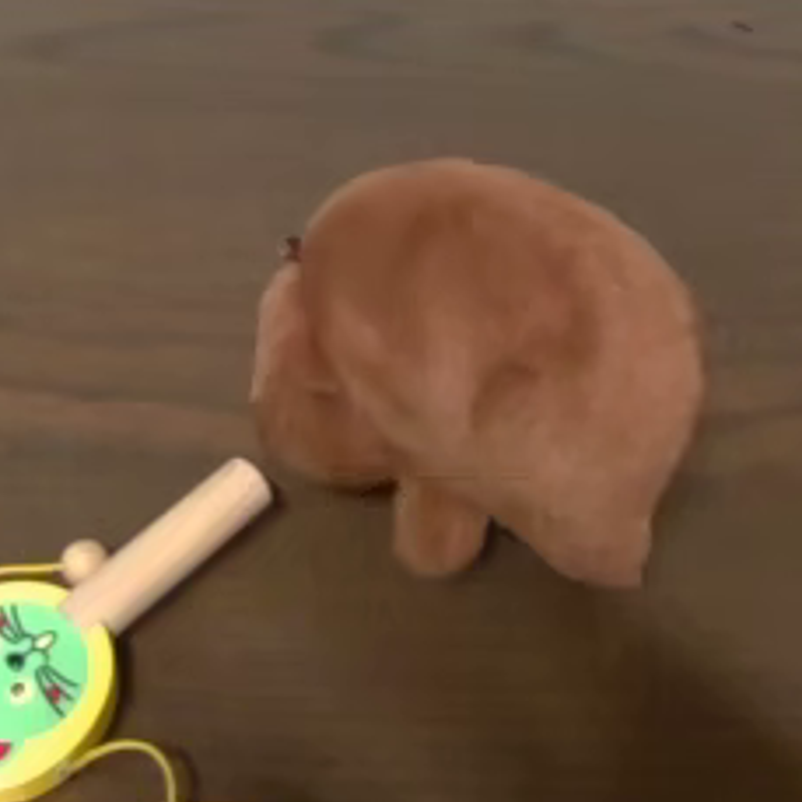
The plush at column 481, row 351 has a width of 10.5 cm.
